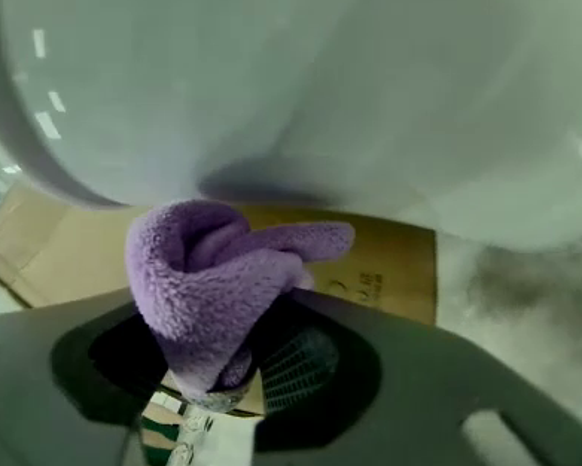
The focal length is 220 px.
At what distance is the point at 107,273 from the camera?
200 mm

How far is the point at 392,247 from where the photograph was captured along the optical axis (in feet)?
1.06

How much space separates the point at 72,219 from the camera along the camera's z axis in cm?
19.5

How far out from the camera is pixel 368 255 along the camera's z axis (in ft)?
1.01

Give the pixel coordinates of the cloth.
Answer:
(212, 285)

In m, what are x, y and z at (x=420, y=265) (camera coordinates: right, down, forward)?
(0.185, 0.052, 0.329)

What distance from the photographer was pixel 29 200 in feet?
0.56

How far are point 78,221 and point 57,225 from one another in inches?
1.21

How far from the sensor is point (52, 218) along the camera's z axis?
0.18m

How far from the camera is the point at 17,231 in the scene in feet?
0.52

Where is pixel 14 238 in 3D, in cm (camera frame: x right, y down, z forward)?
(-33.8, 3.7, 15.5)

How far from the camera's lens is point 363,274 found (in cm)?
29.9
